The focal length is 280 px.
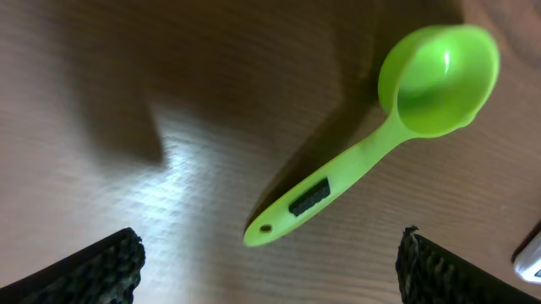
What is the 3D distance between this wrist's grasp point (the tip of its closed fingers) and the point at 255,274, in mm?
81

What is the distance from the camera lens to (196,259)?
0.151 metres

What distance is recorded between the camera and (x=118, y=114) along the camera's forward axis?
0.113m

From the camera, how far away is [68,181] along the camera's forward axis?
11.9 centimetres

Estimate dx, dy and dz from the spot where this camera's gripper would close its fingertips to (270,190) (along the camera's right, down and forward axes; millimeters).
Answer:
(0, -14, 49)

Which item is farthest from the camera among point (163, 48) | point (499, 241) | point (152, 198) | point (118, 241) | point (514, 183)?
point (499, 241)

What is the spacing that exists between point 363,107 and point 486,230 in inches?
6.00

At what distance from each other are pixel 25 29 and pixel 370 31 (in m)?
0.135

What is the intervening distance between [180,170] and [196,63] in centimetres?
4.9

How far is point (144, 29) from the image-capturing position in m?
0.104

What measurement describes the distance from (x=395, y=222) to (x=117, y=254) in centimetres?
15.6

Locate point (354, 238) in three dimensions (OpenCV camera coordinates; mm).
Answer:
(52, 54, 172)

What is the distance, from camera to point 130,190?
5.00 inches

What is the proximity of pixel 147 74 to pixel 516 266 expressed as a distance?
0.970 feet

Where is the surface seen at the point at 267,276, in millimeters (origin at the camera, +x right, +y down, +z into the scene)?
(-3, 76, 168)

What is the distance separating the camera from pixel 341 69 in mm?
128

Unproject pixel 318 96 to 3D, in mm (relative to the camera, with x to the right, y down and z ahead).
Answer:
(22, -26, 130)

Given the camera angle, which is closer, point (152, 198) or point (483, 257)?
point (152, 198)

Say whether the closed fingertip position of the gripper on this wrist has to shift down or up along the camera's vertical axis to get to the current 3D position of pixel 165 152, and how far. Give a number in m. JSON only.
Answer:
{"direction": "up", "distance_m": 0.034}

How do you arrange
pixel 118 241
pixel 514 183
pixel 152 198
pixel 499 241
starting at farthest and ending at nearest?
pixel 499 241
pixel 514 183
pixel 152 198
pixel 118 241

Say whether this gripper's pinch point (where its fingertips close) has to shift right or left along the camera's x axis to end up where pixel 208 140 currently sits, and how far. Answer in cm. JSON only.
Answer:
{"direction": "left", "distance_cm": 2.9}

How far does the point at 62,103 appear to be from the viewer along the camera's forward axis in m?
0.107

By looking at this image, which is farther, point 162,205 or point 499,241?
point 499,241

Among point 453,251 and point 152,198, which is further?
point 453,251

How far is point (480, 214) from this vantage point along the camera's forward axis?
19.2 centimetres

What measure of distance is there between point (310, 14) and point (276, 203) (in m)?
0.088

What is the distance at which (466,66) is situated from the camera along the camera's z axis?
12.3 centimetres
